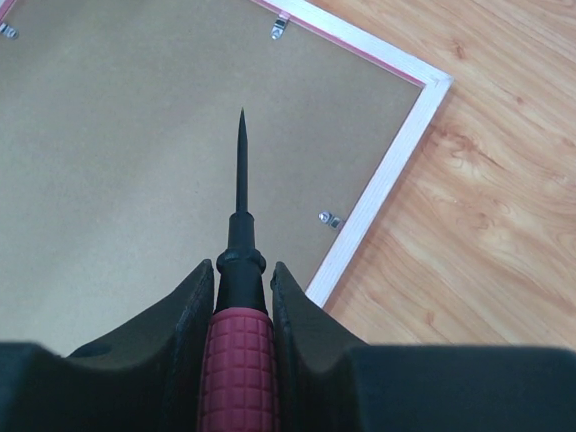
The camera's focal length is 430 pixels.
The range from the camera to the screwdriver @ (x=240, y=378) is 10.2 cm.
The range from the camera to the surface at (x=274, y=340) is 11.6 cm.
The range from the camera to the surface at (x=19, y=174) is 30.2 cm.
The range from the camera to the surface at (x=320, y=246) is 29.2 cm.
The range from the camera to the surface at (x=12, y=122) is 31.1 cm.
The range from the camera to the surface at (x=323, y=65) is 31.0 cm.
